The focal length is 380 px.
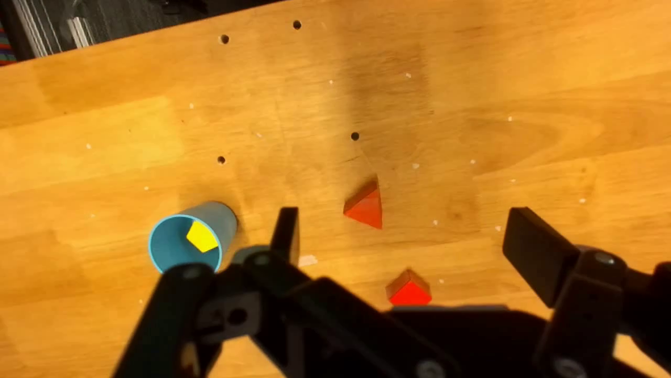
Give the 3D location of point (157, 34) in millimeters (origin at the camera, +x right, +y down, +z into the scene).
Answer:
(-205, -178, 440)

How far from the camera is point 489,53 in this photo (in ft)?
1.363

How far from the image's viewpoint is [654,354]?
0.361 ft

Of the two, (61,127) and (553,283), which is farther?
(61,127)

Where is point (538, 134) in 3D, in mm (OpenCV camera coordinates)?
(226, -63, 433)

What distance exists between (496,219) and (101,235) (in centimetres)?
50.6

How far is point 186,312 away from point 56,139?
20.10 inches

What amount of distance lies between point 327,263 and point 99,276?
1.033 ft

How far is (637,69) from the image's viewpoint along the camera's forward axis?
408 millimetres

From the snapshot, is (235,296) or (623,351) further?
(623,351)

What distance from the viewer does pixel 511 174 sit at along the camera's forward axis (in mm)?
446

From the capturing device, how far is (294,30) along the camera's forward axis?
0.426 m

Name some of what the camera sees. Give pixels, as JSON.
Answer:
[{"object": "yellow block", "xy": [202, 237]}]

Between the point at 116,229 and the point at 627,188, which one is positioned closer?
the point at 627,188

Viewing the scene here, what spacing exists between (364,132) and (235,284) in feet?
1.166

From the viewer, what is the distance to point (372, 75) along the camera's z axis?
0.431m

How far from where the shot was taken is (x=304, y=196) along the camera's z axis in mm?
473

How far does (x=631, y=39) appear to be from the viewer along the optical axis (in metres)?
0.401
